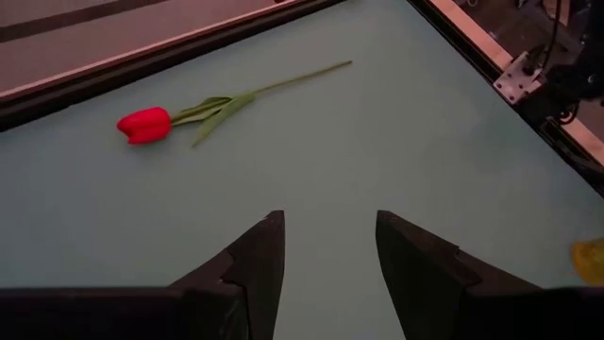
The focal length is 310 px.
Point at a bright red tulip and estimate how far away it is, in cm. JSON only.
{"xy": [145, 126], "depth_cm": 29.5}
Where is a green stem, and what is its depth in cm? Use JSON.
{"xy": [343, 64], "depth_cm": 45.7}
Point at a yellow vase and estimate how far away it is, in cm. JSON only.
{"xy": [588, 250], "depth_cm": 43.3}
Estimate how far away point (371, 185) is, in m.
0.383
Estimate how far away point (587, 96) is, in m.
0.453
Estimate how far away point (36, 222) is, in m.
0.257
